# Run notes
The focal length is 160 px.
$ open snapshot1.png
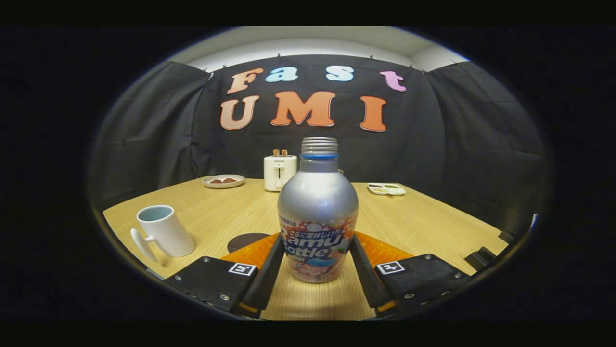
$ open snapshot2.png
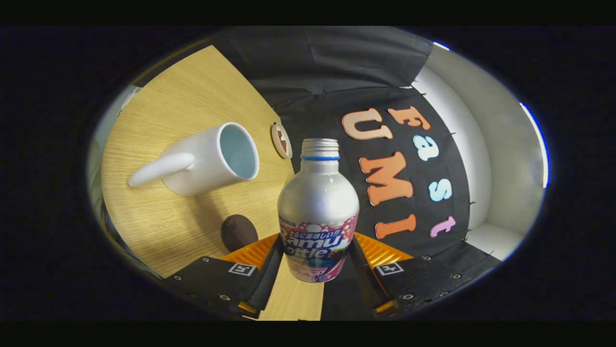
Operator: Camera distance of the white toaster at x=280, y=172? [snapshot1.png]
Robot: Around 62 cm
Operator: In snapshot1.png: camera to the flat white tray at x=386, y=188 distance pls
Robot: Around 62 cm
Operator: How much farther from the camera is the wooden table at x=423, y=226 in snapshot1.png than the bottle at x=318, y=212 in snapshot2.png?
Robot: 19 cm
